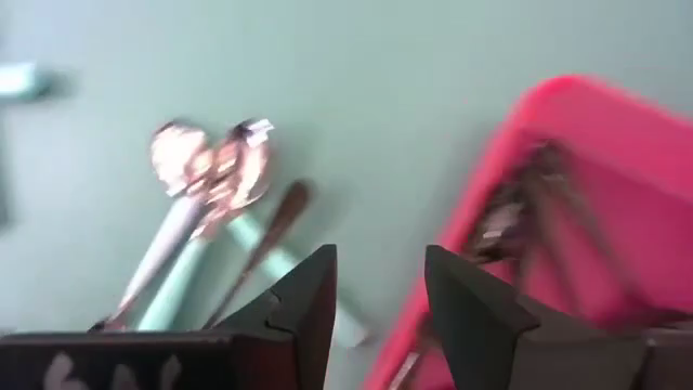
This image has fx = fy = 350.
Suppose two grippers wait at opposite side edges of the image. Which one, right or left, has the shorter reach to the pink tray seen at (626, 141)?
=> right
If a curtain were drawn across the photo starting from the left edge, would the pink tray seen at (626, 141) be hidden before the centre is?
=> no
